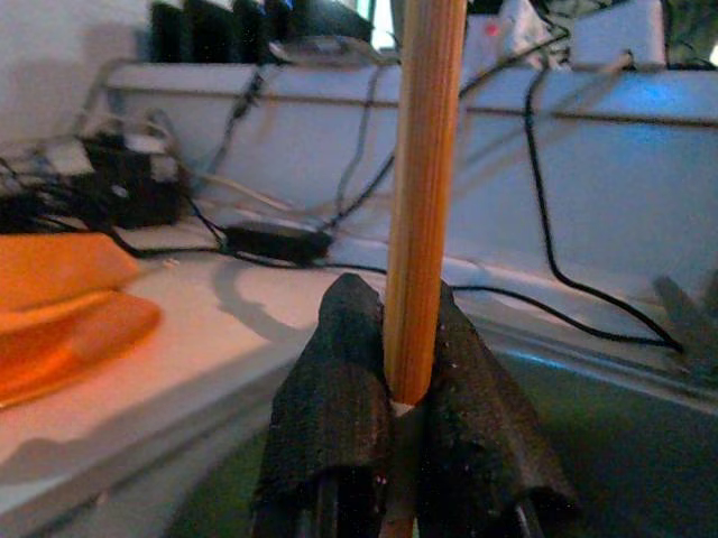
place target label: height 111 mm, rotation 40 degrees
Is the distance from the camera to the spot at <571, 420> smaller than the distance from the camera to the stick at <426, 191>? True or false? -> False.
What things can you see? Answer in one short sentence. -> I can see a wooden stick, dark gripper fingers, black cables, an orange object and a pale wall.
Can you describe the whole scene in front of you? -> A wooden stick stands upright between my two dark gripper fingers, above a dark green surface. Behind it is a pale surface with black cables and an orange object on the left. A low pale wall runs across the back, with more items along its top.
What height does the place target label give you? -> 111 mm
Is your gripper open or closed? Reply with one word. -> Closed
